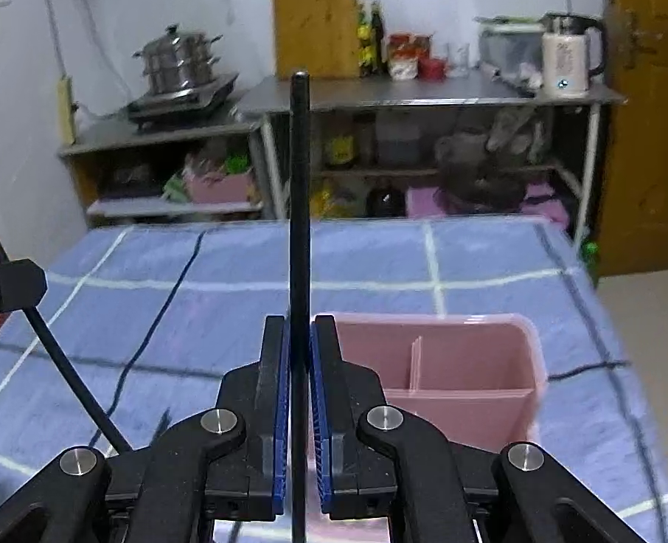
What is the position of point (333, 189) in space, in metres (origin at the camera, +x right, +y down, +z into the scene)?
(0.000, -0.317, 1.741)

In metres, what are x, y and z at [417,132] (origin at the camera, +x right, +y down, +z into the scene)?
(0.306, -0.490, 1.555)

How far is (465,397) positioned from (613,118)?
54.92 inches

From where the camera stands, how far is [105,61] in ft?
4.91

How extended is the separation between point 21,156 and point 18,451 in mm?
1178

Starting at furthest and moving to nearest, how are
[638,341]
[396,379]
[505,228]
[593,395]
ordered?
[638,341], [505,228], [593,395], [396,379]

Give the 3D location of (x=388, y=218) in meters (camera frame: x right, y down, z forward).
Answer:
(0.210, -0.201, 1.719)

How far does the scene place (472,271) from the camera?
55.1 cm

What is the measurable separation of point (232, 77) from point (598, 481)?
5.085ft

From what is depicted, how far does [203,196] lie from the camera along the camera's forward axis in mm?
1389

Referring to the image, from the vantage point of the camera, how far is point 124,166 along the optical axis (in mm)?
1516

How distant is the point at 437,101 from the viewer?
3.878ft

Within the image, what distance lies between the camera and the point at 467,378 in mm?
301

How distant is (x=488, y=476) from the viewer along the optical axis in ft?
0.24

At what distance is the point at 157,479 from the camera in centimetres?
6.5

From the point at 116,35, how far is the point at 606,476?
2005 mm

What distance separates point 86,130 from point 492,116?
4.896 feet

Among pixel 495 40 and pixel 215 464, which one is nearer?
pixel 215 464

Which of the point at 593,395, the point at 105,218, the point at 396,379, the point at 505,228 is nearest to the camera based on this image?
the point at 396,379

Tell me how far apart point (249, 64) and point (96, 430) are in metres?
1.54

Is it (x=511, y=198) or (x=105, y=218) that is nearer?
(x=511, y=198)

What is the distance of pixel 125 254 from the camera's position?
65.3 cm

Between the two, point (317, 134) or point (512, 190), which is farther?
point (317, 134)
